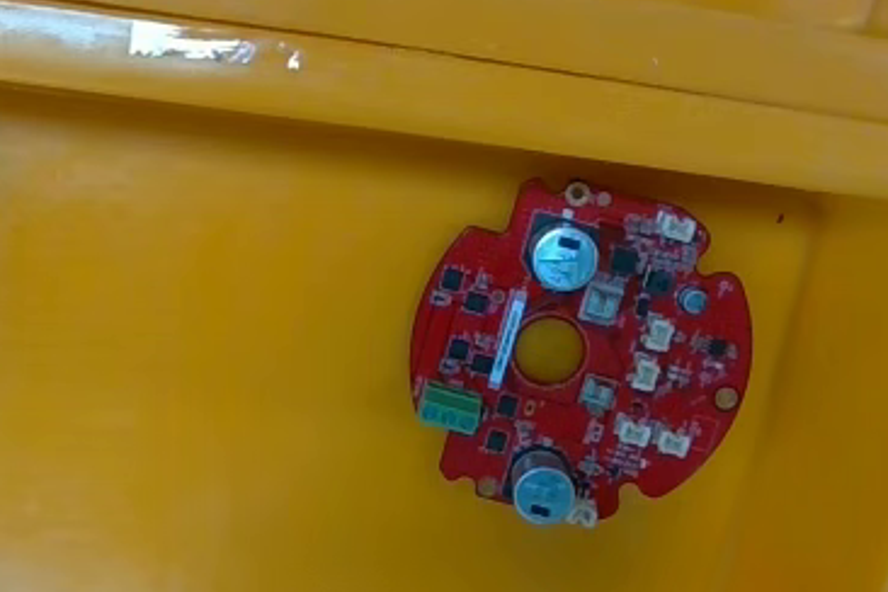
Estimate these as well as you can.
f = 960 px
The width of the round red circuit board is 92 millimetres.
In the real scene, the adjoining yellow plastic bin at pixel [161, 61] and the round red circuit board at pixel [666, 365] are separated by 155 millimetres, point to point.
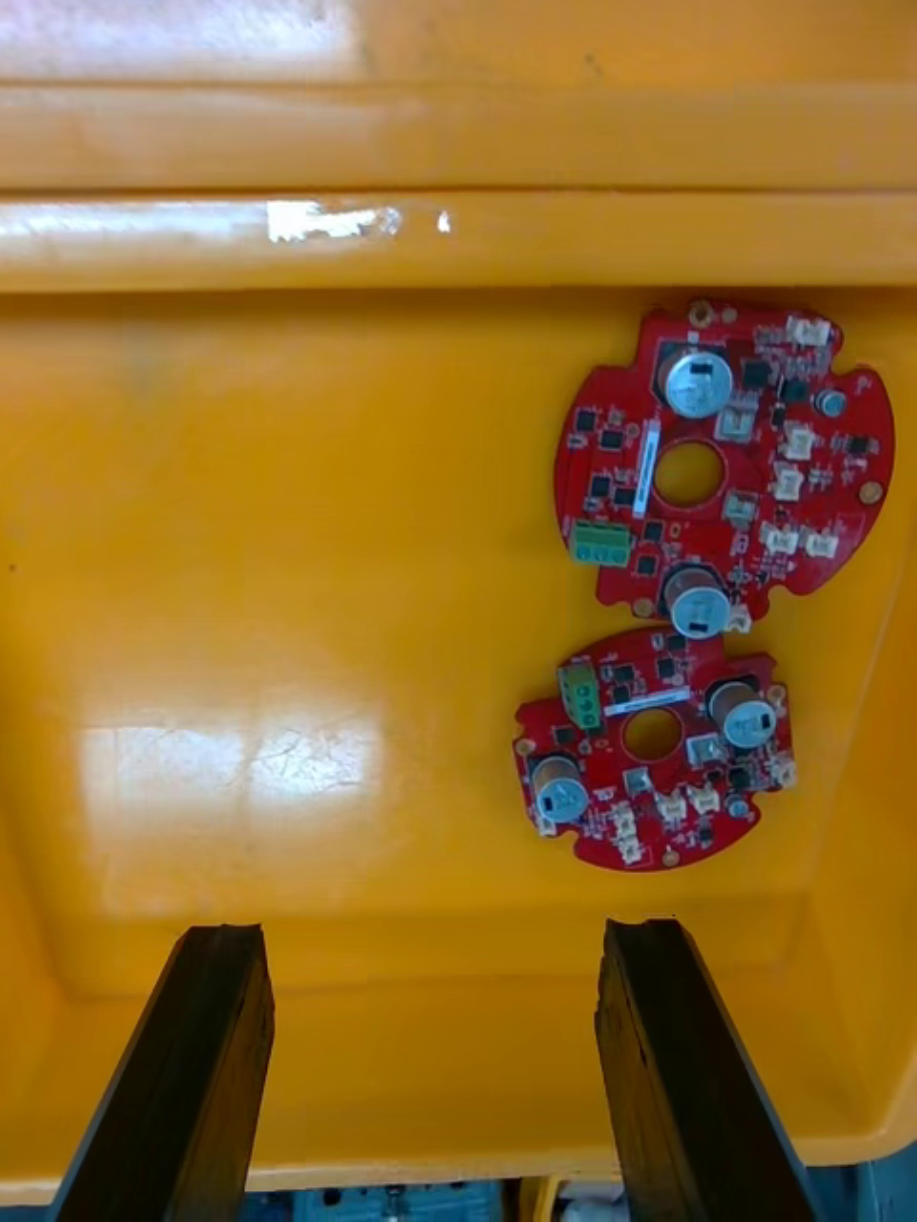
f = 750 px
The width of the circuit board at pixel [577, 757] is 90 millimetres.
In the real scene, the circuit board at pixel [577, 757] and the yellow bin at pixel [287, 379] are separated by 148 millimetres, point to point.
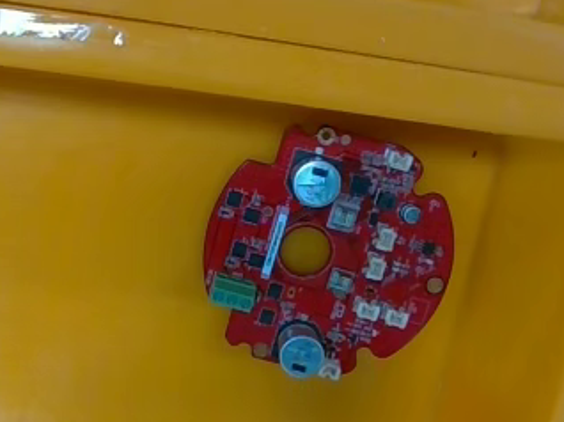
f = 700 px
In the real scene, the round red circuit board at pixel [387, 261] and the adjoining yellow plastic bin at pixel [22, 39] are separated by 154 millimetres, point to point.
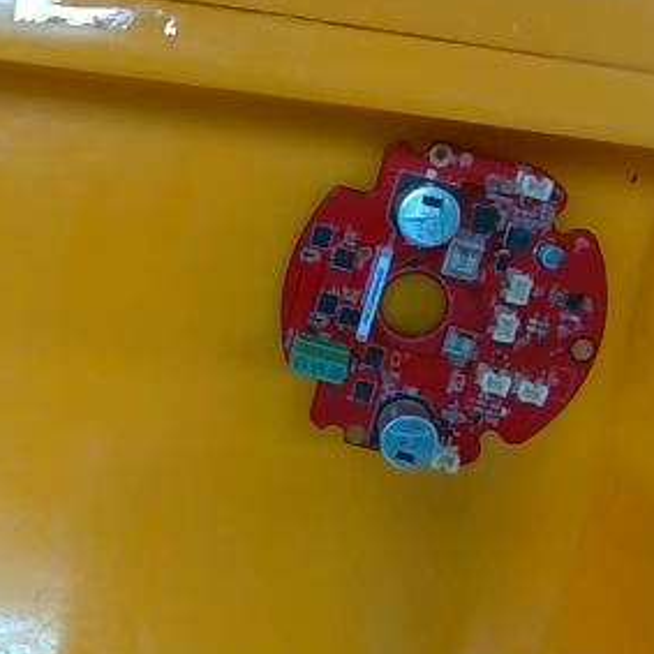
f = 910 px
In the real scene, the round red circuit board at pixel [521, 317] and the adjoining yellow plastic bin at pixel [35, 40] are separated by 155 millimetres, point to point.
